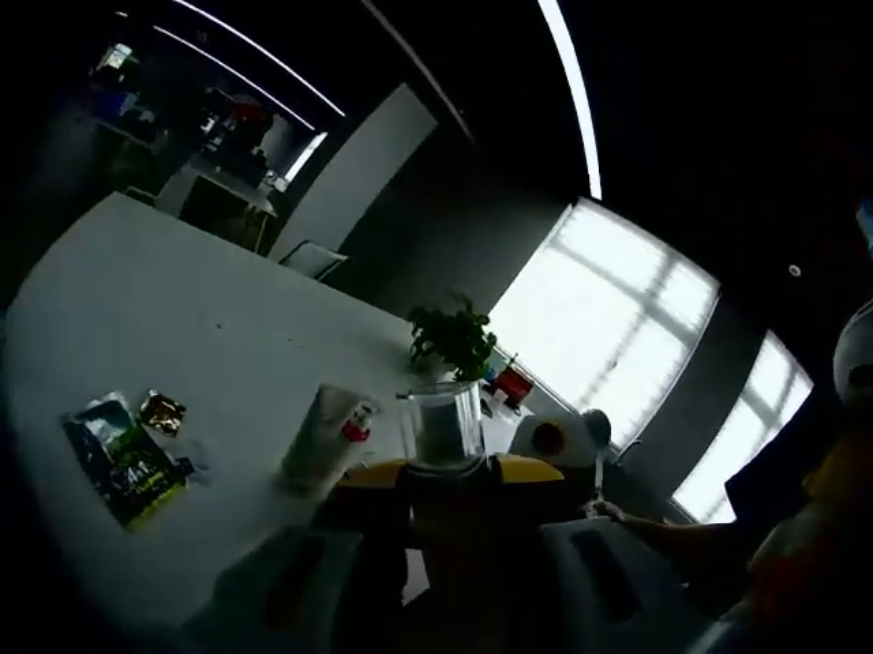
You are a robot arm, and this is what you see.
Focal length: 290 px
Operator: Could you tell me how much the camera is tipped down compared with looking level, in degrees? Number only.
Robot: 8
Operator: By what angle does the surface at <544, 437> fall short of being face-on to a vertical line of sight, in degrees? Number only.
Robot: 88
